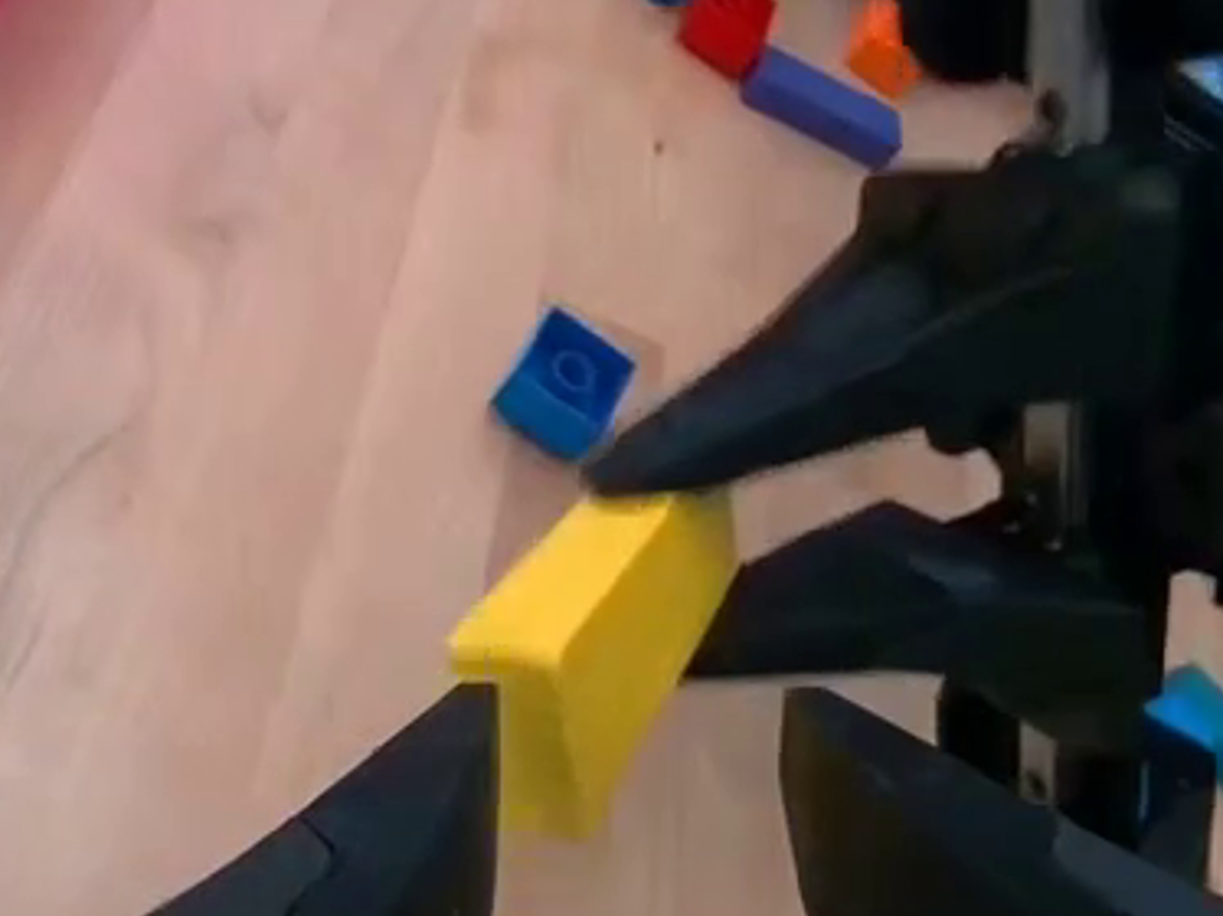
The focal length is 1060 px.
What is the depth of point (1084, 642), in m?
0.164
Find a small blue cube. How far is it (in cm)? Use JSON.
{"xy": [560, 394], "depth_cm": 31.2}
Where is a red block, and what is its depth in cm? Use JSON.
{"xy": [714, 27], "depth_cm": 42.6}
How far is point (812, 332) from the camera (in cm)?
15.7
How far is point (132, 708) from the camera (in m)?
0.243
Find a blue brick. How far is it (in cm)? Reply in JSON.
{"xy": [802, 96], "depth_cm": 43.8}
